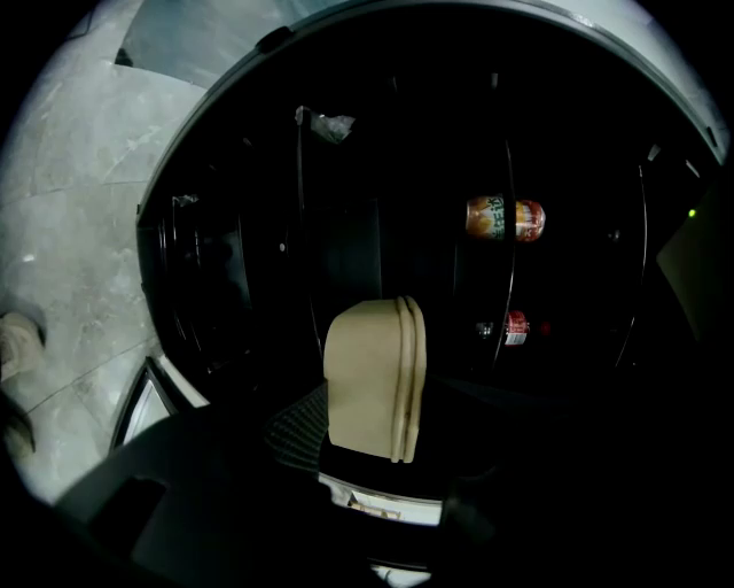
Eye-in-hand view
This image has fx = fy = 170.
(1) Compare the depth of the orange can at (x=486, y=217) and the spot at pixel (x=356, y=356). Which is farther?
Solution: The orange can at (x=486, y=217).
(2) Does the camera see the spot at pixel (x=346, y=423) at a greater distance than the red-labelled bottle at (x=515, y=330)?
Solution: No.
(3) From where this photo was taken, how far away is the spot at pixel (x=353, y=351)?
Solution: Roughly 8.4 centimeters.
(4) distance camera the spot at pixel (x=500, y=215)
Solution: Roughly 20.5 centimeters.
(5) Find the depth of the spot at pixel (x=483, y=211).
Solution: Roughly 21.5 centimeters.
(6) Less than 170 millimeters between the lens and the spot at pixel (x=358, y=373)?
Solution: Yes.
